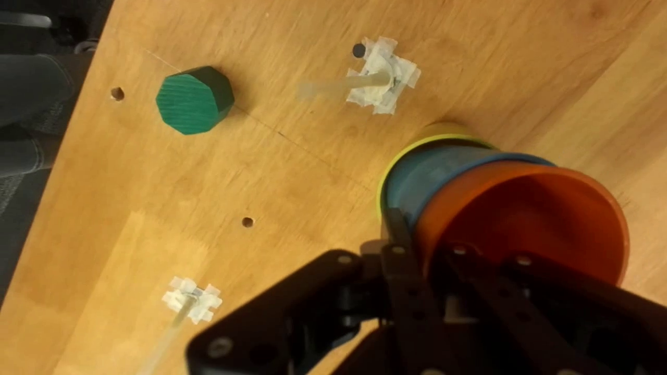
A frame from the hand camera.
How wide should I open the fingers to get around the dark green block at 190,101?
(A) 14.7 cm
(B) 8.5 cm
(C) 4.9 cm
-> C
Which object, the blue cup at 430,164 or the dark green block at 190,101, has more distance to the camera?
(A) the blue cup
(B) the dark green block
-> B
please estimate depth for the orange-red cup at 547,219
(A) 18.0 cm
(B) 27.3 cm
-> A
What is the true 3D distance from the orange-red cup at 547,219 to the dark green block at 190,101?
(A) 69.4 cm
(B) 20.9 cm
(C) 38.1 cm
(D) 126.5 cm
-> B
